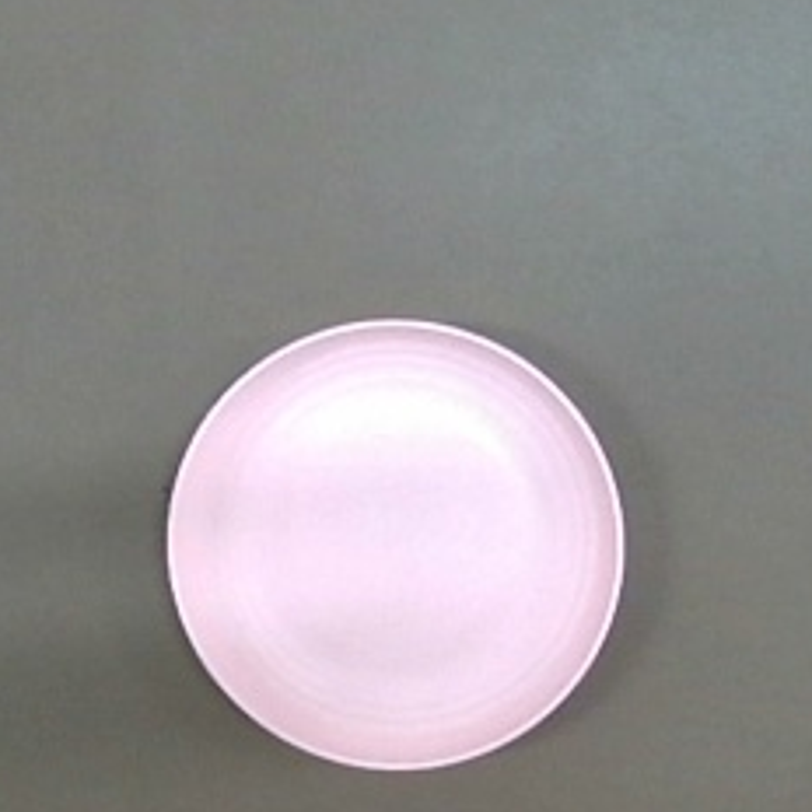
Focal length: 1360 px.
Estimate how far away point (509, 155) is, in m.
0.587
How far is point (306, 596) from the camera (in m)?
0.600
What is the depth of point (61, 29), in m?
0.588
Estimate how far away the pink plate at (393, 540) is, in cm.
58.5
